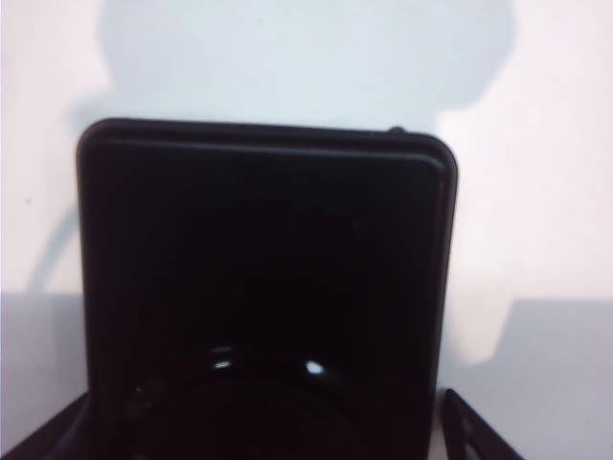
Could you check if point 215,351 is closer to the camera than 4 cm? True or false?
false
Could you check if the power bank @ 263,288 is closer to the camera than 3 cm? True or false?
false
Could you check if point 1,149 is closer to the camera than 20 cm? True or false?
true
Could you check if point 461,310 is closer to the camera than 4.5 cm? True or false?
false
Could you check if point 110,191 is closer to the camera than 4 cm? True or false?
false
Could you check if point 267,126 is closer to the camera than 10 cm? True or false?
true
